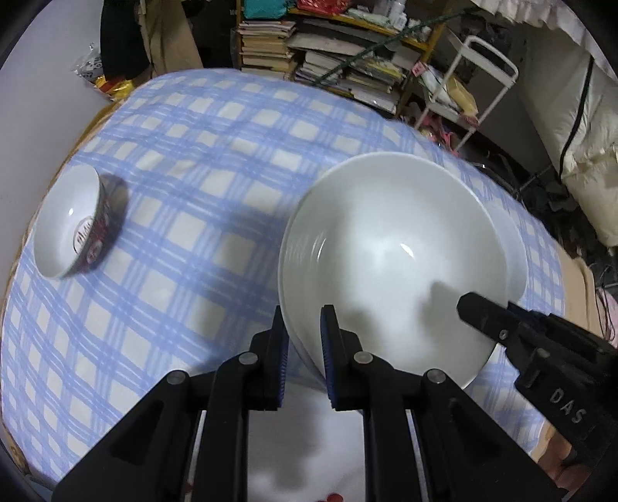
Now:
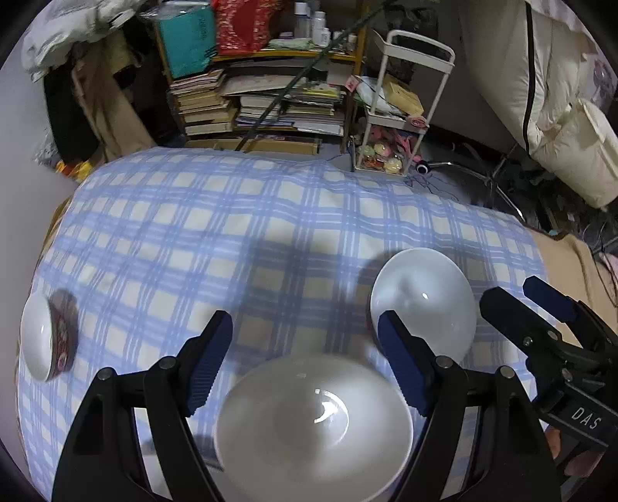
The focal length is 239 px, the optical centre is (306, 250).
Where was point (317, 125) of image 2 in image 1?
[373, 97]
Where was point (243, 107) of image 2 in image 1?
[307, 63]
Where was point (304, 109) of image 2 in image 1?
[365, 80]
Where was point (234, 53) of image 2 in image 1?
[313, 10]
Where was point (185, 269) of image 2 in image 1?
[289, 168]
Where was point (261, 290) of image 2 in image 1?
hidden
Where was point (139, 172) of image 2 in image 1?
[227, 80]
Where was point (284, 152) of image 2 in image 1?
hidden
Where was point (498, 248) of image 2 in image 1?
[533, 237]
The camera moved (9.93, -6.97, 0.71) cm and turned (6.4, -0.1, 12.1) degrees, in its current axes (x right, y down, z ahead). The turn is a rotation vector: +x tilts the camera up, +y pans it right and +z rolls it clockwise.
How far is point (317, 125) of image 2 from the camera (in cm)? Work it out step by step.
In image 1: (373, 97)
Lens distortion: too large to triangulate
Estimated depth ≈ 83.0 cm
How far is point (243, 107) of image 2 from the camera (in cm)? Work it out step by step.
In image 1: (307, 63)
Lens distortion: too large to triangulate
Estimated depth ≈ 76.5 cm
